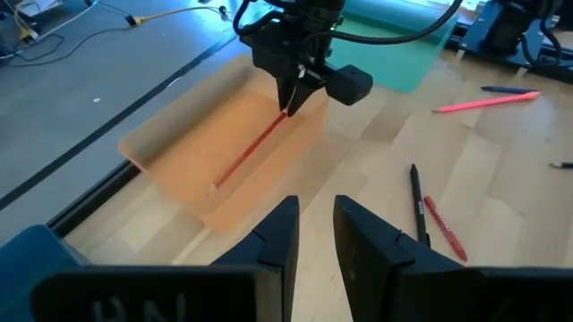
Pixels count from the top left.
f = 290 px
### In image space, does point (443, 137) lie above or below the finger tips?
In the image, point (443, 137) is above the finger tips.

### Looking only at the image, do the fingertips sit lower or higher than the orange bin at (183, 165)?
In the image, the fingertips appear lower than the orange bin at (183, 165).

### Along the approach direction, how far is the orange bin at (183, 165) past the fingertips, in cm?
Something like 31.5 cm.

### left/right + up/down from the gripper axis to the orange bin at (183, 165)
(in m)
Move 0.171 m to the left and 0.098 m down.

